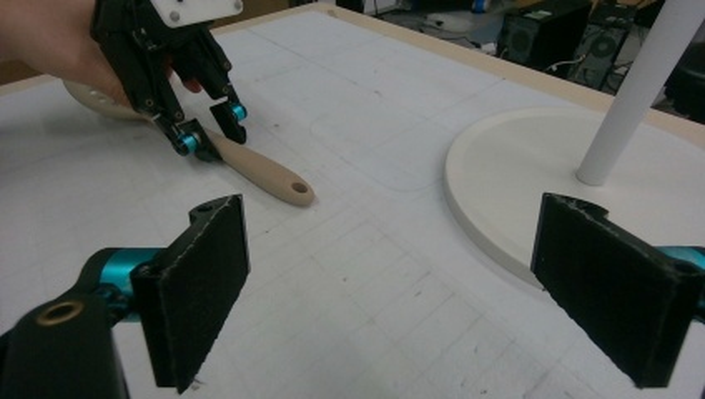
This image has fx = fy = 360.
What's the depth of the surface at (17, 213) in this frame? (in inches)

11.1 inches

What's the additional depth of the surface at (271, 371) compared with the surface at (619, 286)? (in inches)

4.4 inches

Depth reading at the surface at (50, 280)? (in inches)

9.2 inches

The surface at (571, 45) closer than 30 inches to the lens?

No

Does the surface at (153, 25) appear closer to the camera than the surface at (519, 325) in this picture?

No

